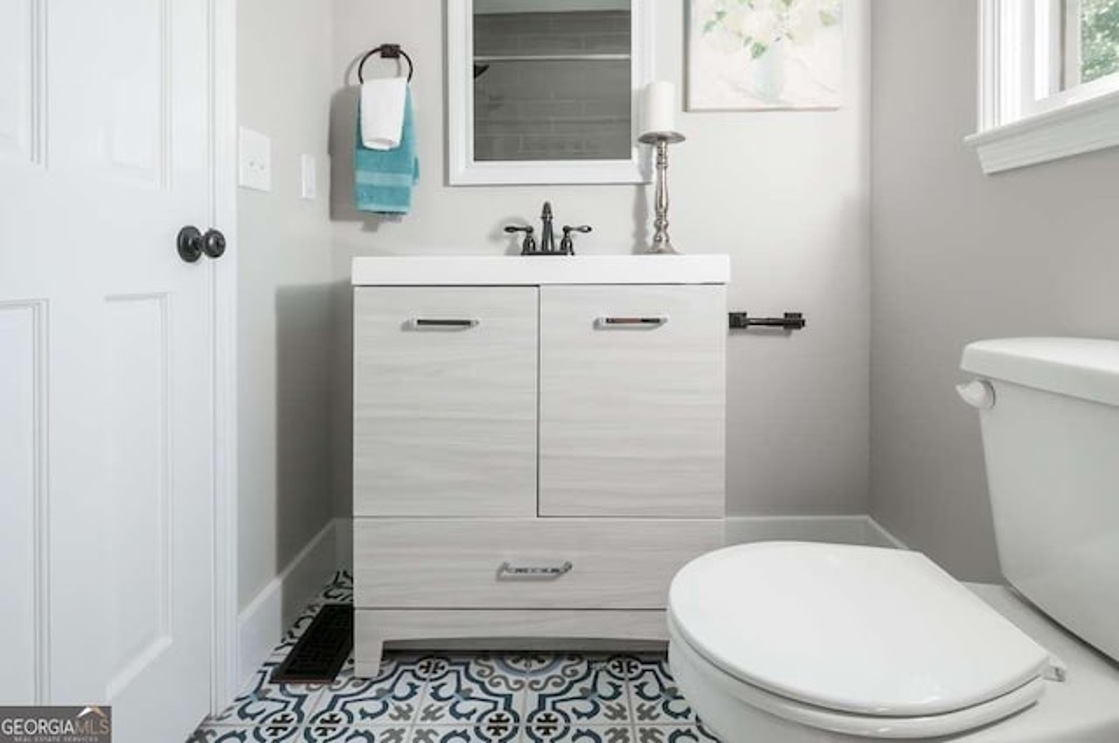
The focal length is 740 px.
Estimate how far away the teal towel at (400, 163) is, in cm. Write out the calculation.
Edges: (405, 99), (410, 209)
True size ≈ 28.2 cm
Apparent size = sqrt((410 - 405)^2 + (209 - 99)^2) = 110 px
Depth = focal length * true size / apparent size = 740 * 28.2 / 110 = 189.7 cm
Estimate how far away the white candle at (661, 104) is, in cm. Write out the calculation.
Edges: (660, 80), (658, 133)
True size ≈ 13.2 cm
Apparent size = sqrt((660 - 658)^2 + (133 - 80)^2) = 53 px
Depth = focal length * true size / apparent size = 740 * 13.2 / 53 = 184.3 cm
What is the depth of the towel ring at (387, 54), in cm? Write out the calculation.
Edges: (357, 65), (413, 65)
True size ≈ 14.9 cm
Apparent size = 413 - 357 = 56 px
Depth = focal length * true size / apparent size = 740 * 14.9 / 56 = 196.9 cm
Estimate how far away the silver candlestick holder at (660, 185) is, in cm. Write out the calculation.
Edges: (662, 132), (662, 254)
True size ≈ 31.0 cm
Apparent size = 254 - 132 = 122 px
Depth = focal length * true size / apparent size = 740 * 31.0 / 122 = 188.0 cm
